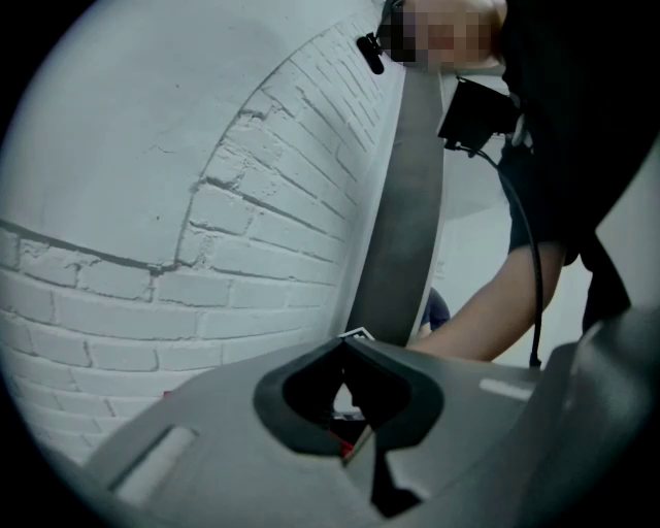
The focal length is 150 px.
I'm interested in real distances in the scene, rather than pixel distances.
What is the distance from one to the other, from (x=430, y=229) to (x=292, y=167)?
0.382 metres

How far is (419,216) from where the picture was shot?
16.29 inches

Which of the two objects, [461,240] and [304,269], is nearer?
[304,269]

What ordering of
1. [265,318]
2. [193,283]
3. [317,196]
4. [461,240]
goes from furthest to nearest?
[461,240] > [317,196] > [265,318] > [193,283]

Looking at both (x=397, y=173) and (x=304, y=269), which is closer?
(x=304, y=269)

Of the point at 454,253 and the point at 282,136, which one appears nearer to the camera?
the point at 282,136

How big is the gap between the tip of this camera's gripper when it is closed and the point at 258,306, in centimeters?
22.5

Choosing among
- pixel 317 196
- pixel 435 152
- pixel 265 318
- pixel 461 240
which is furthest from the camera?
pixel 461 240

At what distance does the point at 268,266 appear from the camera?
0.912 feet

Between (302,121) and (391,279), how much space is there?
0.449 m

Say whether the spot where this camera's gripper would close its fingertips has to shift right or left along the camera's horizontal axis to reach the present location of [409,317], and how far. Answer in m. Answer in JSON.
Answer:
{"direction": "right", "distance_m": 0.201}

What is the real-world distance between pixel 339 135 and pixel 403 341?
1.869 ft

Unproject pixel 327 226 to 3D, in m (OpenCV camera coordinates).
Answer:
(-0.013, -0.090, 0.375)

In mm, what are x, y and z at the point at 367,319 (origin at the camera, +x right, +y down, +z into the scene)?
(107, 173, 454)

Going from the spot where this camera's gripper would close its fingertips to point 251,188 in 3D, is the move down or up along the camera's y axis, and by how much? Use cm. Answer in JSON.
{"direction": "up", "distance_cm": 17.3}

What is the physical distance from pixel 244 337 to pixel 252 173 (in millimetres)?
295

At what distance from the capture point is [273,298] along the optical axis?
0.300m

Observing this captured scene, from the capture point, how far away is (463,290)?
203.8 centimetres

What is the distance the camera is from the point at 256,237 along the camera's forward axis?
0.811 feet

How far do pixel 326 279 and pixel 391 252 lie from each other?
21.1cm

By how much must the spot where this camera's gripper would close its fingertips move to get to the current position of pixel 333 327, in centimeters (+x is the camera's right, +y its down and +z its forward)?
(-0.5, 15.3, 36.5)

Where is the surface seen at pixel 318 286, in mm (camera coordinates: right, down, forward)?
(-37, 60, 394)

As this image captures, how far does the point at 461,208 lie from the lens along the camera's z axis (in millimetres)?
2143

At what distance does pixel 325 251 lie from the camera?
388mm

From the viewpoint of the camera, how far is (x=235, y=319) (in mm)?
243

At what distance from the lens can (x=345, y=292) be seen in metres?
0.479

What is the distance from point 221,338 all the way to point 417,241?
20.14 inches
